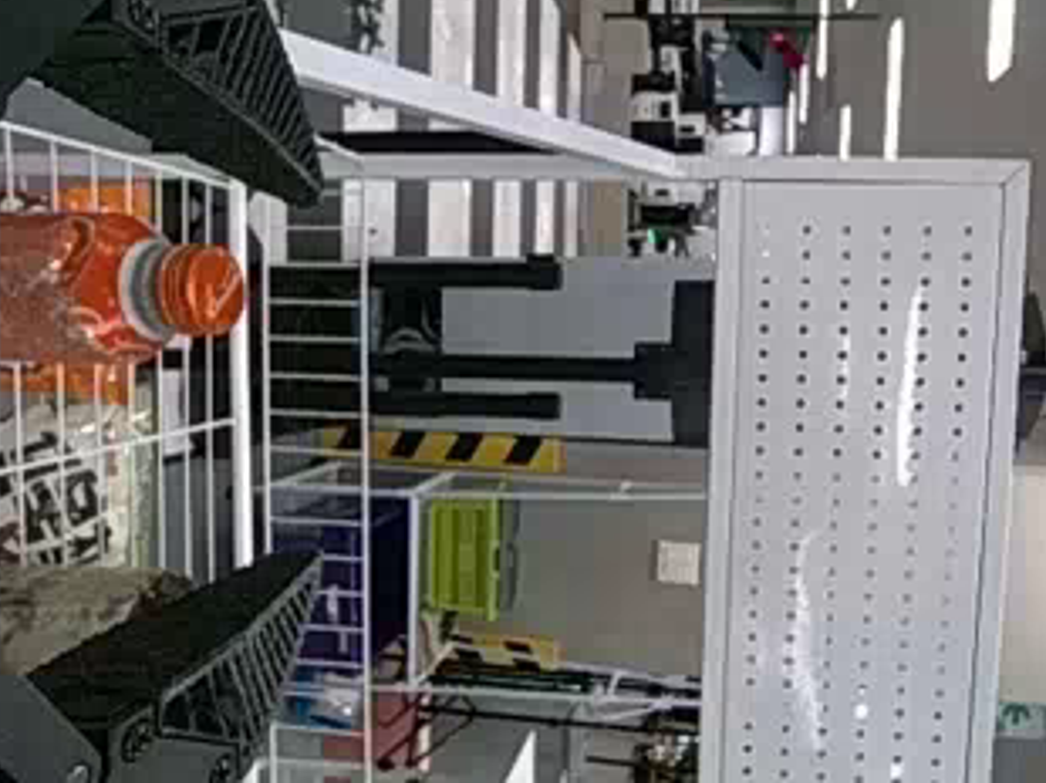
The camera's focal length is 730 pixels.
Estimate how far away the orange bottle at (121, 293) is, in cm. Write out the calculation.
Real size ≈ 6.0 cm
Edges: (121, 214), (121, 362)
Size in pixels = 362 − 214 = 148 px
Distance = focal length × real size / size in pixels = 730 × 6.0 / 148 = 29.6 cm
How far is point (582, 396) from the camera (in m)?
2.22
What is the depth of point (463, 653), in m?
2.25
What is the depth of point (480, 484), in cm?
215.7
